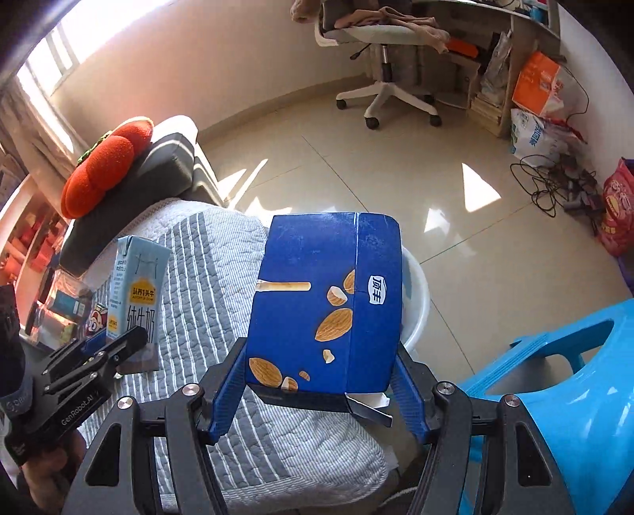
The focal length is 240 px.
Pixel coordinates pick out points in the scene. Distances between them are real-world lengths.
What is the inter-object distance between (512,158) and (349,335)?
120.1cm

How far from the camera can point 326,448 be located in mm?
232

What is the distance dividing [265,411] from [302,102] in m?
1.632

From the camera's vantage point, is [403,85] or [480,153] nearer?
[480,153]

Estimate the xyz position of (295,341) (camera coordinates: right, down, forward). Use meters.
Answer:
(-0.009, 0.026, 0.098)

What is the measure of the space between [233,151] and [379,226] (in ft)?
4.215

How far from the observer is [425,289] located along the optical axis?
250 millimetres

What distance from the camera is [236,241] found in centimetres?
39.3

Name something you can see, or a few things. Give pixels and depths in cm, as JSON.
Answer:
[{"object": "white bin", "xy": [416, 312], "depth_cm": 25.2}, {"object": "flattened dark-blue snack box", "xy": [328, 301], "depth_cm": 10.2}]

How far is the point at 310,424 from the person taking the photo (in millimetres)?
246

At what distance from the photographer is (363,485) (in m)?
0.225

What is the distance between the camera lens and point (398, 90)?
90.1 cm

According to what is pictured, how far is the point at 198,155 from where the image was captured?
0.729 meters

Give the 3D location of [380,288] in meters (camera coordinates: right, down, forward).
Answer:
(0.026, 0.004, 0.101)

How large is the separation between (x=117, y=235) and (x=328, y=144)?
2.890 ft

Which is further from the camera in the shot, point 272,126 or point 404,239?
point 272,126

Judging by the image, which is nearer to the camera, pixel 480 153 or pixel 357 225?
pixel 357 225

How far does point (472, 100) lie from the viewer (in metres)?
0.821
